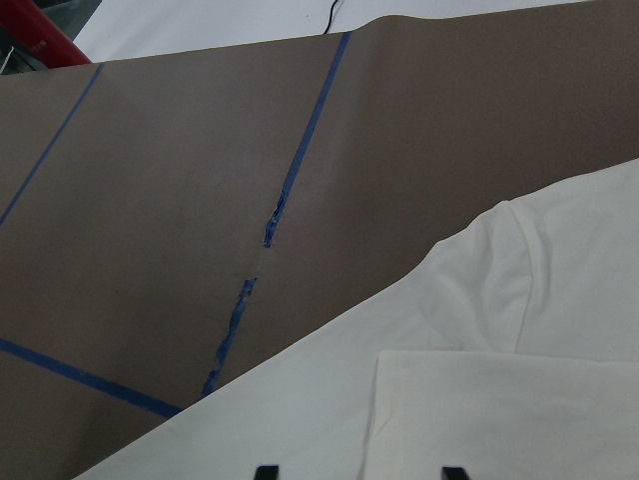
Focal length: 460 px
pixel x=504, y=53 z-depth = 15.3 inches
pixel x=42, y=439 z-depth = 15.2 inches
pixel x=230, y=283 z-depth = 15.2 inches
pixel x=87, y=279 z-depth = 18.2 inches
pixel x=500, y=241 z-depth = 12.2 inches
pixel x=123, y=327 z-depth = 16.2 inches
